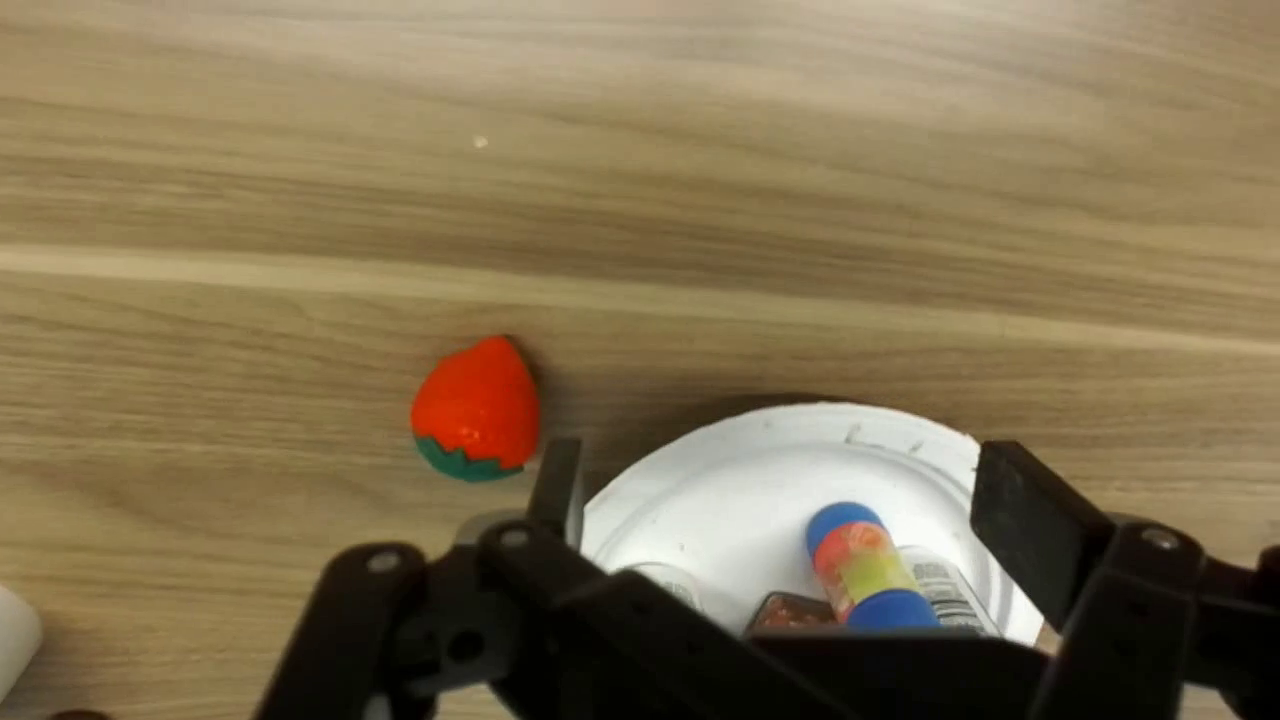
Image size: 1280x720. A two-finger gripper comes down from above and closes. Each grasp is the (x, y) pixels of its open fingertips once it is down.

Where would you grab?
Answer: [[390, 372], [567, 424]]

